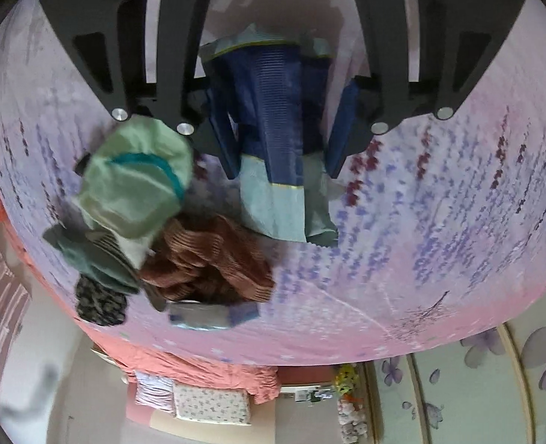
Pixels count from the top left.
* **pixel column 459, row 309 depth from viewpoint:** 23.7 cm
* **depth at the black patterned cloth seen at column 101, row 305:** 16.6 cm
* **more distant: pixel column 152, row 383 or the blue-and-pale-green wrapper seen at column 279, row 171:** Pixel column 152, row 383
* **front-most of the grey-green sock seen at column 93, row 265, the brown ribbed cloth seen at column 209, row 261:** The brown ribbed cloth
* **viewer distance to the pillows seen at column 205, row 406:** 136.2 cm
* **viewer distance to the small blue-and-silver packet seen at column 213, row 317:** 13.8 cm
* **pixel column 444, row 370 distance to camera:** 74.5 cm
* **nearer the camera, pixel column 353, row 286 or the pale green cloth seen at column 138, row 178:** The pale green cloth seen at column 138, row 178
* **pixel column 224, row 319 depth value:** 13.7 cm
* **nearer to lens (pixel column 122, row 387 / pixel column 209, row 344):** Pixel column 209, row 344
